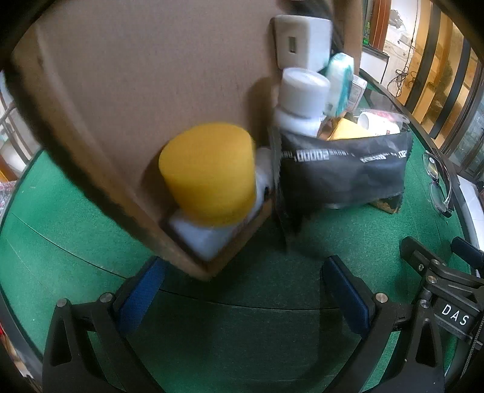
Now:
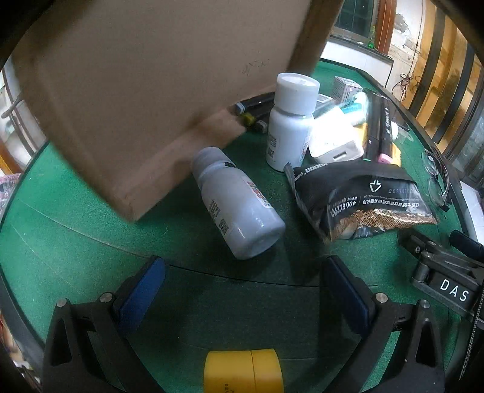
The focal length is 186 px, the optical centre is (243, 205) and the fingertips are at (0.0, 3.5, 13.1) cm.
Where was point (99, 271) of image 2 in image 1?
[94, 294]
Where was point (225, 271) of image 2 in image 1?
[220, 297]
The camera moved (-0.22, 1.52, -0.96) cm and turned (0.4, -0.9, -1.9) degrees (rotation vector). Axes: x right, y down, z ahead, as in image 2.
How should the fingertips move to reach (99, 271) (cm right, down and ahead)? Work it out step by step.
In image 1: (94, 294)
Lens distortion: too large to triangulate
Depth ~ 11.2 cm
Right of the camera ~ -11.9 cm
Down from the camera ~ 5.5 cm
From the fingertips = (right, down, depth) - fingertips = (-11.9, 5.5, 11.2) - (0.0, 3.5, 13.1) = (-11.9, 2.0, -1.9) cm
Between the fingers? no
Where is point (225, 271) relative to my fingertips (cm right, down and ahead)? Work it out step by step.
In image 1: (220, 297)
Lens distortion: too large to triangulate
Depth ~ 11.5 cm
Right of the camera ~ -1.2 cm
Down from the camera ~ 4.3 cm
From the fingertips = (right, down, depth) - fingertips = (-1.2, 4.3, 11.5) - (0.0, 3.5, 13.1) = (-1.2, 0.8, -1.6) cm
Between the fingers? yes
